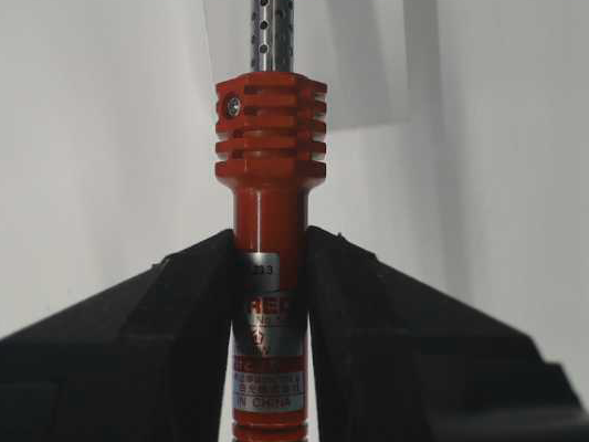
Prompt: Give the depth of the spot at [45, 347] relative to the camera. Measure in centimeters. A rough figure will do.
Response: Maybe 8 cm.

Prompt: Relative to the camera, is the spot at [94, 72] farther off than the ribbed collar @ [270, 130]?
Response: yes

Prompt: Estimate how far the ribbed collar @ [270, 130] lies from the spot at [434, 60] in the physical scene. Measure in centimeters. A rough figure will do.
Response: I get 9 cm.

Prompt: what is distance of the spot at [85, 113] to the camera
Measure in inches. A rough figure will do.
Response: Approximately 9 in.

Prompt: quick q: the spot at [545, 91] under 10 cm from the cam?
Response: no

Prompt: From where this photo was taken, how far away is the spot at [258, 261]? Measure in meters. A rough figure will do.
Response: Maybe 0.15 m.

